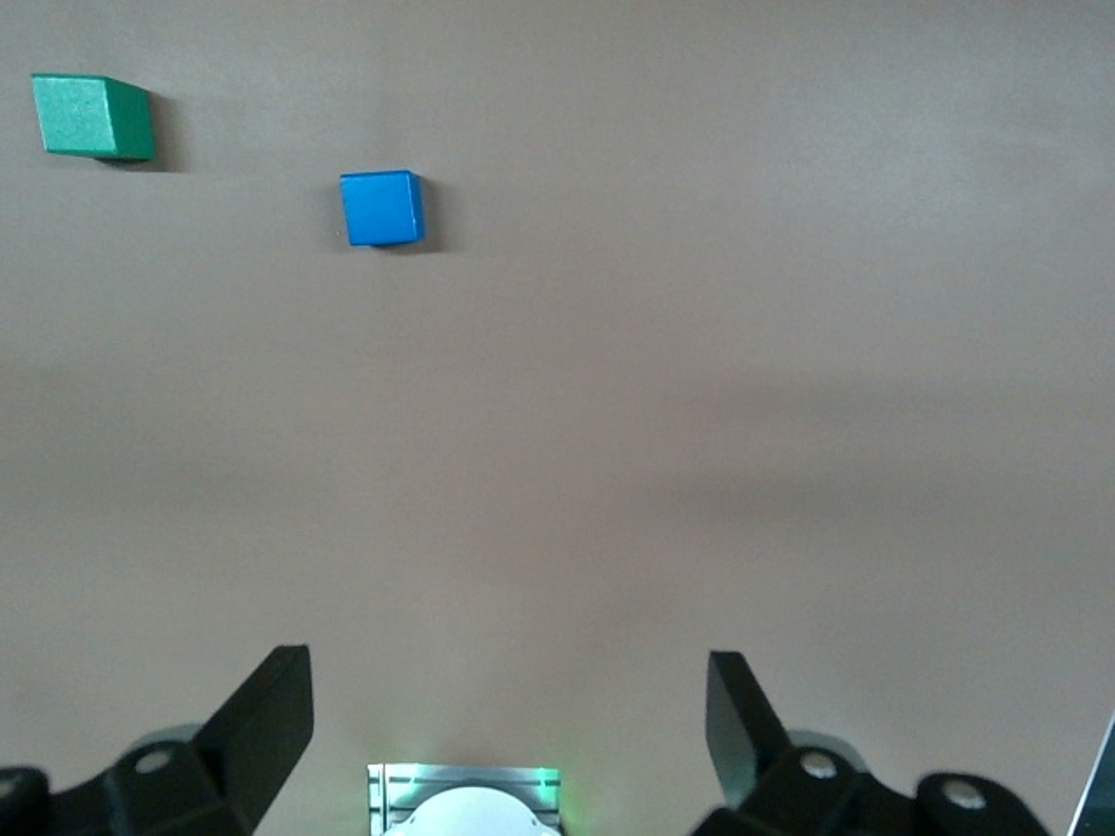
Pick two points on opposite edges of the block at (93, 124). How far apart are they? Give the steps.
Real span: about 5.1 cm
Opposite edges: (93, 75), (93, 155)
Span in the image = 155 - 75 = 80 px
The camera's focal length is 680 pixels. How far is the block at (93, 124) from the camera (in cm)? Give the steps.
Depth = focal length * real span / span in the image = 680 * 5.1 / 80 = 43.3 cm
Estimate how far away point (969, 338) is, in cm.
57.6
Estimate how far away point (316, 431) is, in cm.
57.6
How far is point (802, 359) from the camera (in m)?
0.575
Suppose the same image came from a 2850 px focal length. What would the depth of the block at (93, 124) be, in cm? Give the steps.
Depth = focal length * real span / span in the image = 2850 * 5.1 / 80 = 181.7 cm
